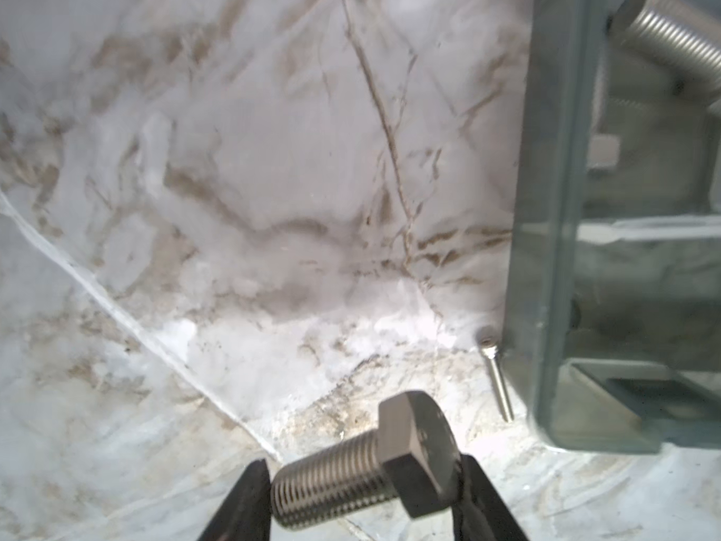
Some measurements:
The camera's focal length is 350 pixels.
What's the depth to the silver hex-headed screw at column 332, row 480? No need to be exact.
around 8 cm
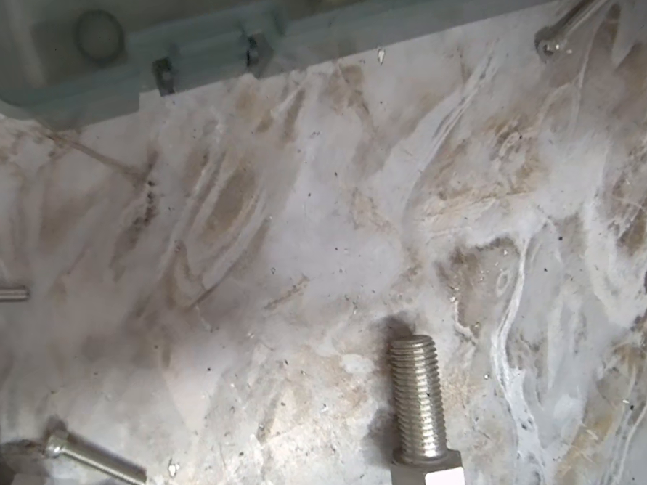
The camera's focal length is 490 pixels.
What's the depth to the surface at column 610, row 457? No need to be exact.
around 22 cm
